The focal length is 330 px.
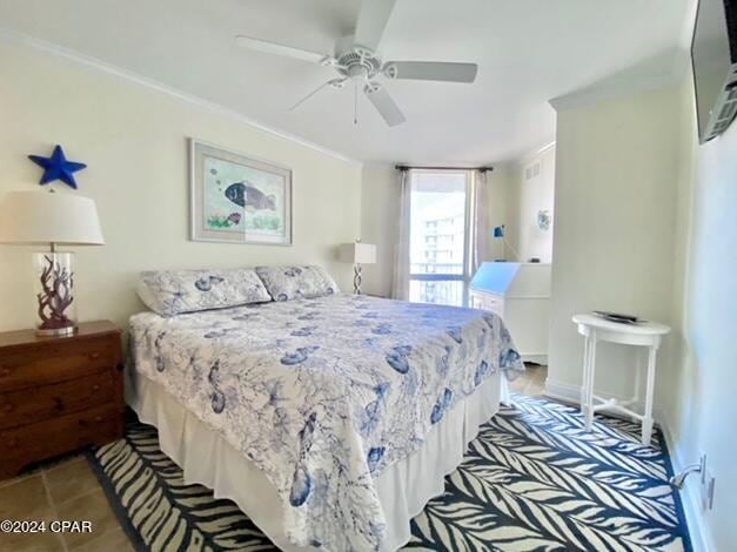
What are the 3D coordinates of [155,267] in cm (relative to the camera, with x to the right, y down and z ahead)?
(-167, -7, 262)

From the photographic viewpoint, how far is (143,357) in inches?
82.5

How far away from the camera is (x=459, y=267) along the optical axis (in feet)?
15.7

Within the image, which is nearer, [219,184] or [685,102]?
[685,102]

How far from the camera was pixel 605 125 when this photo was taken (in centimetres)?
255

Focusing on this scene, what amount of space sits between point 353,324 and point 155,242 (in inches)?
69.4

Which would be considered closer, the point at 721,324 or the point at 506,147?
the point at 721,324

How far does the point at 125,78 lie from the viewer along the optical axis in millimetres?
2378

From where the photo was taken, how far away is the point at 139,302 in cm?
254

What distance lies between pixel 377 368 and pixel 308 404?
311 mm

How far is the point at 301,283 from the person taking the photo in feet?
10.6

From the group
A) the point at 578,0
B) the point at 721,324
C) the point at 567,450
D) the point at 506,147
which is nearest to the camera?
the point at 721,324

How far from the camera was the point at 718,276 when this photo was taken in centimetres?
140

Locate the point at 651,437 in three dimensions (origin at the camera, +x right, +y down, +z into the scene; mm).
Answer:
(1871, 1068, 2186)

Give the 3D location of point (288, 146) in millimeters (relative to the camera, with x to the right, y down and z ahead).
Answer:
(-862, -1401, 3600)

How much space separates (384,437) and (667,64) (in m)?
2.92

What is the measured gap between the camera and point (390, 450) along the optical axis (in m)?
1.29

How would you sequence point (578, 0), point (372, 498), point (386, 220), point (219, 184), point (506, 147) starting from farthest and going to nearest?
point (386, 220), point (506, 147), point (219, 184), point (578, 0), point (372, 498)

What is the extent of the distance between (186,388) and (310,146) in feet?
9.80

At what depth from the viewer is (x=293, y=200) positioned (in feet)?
12.0

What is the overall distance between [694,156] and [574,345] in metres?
1.52

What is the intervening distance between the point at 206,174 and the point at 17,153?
1.12 meters
